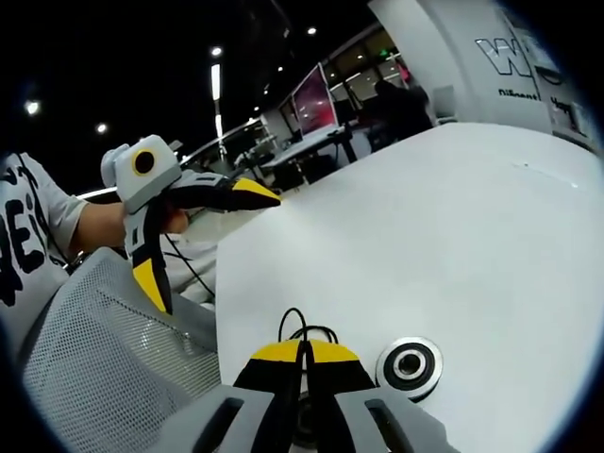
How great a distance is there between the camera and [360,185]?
0.395 m

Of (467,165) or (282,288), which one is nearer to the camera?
(282,288)

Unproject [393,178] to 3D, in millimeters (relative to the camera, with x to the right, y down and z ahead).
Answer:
(177, -122, 361)

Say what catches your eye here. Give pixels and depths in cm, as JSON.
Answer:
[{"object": "bare metal wheel", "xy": [408, 364], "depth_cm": 8.9}]

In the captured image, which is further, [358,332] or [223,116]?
[223,116]

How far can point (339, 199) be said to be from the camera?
37.7cm

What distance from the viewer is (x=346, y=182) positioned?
44.5 centimetres

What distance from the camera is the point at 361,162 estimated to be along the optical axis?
54.6 centimetres

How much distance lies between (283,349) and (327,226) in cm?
23.9

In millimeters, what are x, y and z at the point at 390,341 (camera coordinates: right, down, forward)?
(63, 75, 124)

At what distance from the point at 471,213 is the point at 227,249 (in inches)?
17.41

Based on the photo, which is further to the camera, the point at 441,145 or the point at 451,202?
the point at 441,145

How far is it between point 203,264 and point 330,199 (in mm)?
587

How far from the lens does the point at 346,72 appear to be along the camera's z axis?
2455mm

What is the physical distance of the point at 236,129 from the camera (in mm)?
3625

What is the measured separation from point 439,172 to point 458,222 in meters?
0.180

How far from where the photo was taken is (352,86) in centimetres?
258.7

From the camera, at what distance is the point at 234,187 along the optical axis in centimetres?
17.7
